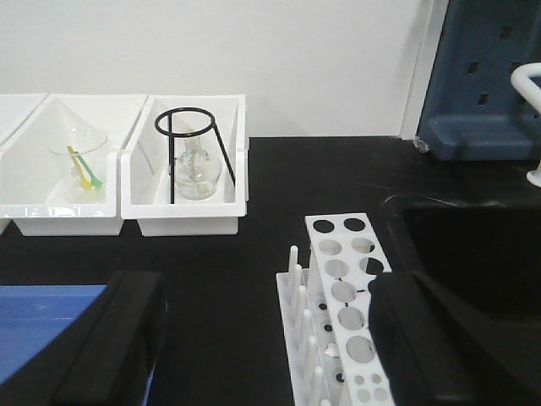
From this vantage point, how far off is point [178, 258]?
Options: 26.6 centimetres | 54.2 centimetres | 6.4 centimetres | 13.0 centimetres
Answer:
54.2 centimetres
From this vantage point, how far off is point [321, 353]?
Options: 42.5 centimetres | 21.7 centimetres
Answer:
42.5 centimetres
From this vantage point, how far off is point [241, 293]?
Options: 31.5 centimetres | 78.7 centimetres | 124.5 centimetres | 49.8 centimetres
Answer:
49.8 centimetres
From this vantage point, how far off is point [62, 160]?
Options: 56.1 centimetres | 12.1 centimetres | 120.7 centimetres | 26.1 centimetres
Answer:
56.1 centimetres
